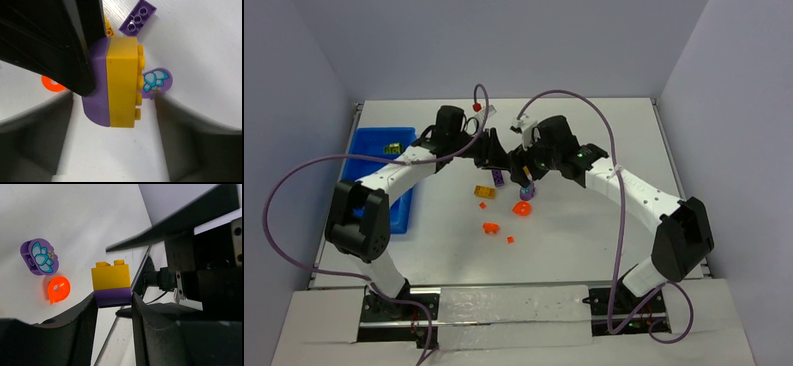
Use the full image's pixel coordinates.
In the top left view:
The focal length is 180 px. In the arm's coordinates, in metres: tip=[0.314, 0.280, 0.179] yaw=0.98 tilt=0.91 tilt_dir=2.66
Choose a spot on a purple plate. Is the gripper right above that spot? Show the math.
Purple plate: at (138, 17)
Spot straight below the gripper: (113, 93)
Error right in the image: about 0.014 m
Error up in the image: about 0.108 m
Image right, in the arm's axes = (cos(yaw), sin(yaw)) = (cos(0.98), sin(0.98)) = (0.557, 0.830)
Image up, in the arm's axes = (-sin(yaw), cos(yaw)) = (-0.830, 0.557)
Move = error right * image right + error up * image up = 0.014 * (0.557, 0.830) + 0.108 * (-0.830, 0.557) = (-0.082, 0.072) m
Target = tip + move = (0.314, 0.280) + (-0.082, 0.072) = (0.232, 0.352) m
Distance to move = sqrt((-0.082)^2 + 0.072^2) = 0.109 m
Lined up (within 0.02 m)? 0.109 >= 0.02, so no
